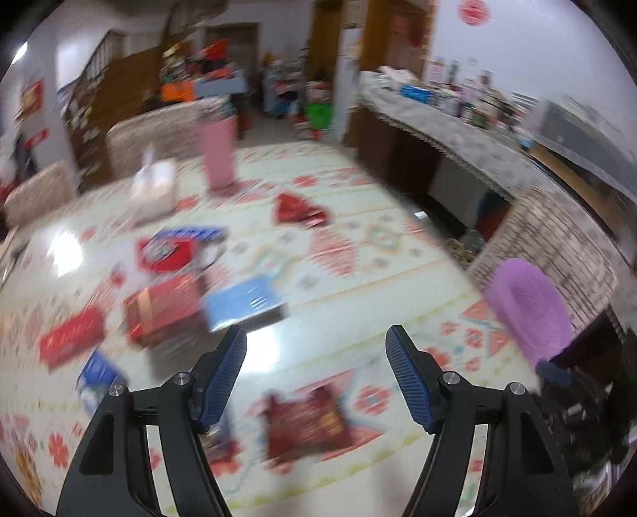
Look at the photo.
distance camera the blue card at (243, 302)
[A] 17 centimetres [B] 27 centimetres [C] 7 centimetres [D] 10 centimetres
[B] 27 centimetres
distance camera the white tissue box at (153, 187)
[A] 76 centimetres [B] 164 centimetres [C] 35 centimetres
[C] 35 centimetres
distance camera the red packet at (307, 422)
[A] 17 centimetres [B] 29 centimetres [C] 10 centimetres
[A] 17 centimetres
